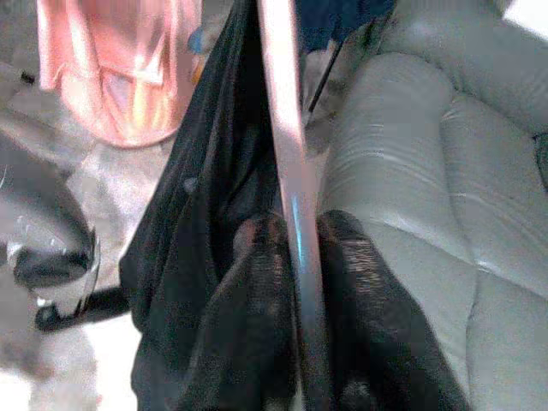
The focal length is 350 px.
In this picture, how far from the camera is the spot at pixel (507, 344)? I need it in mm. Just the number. 512
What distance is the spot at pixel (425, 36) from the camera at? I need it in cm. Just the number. 86.2
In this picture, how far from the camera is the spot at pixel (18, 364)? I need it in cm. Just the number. 65.1
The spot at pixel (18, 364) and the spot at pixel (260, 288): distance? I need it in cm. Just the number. 81.8
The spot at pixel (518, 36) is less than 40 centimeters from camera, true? No.
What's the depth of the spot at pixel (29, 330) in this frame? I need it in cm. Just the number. 68.6
